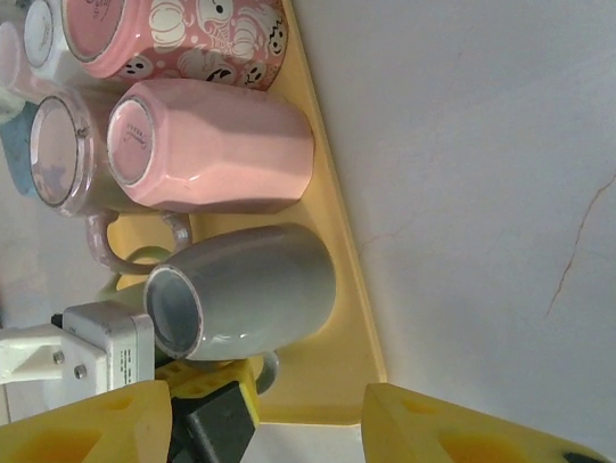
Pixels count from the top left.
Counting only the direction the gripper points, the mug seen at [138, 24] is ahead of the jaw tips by 18.2 cm.
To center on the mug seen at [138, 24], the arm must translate left.
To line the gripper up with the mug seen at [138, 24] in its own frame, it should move 6.6 cm to the left and 6.9 cm up.
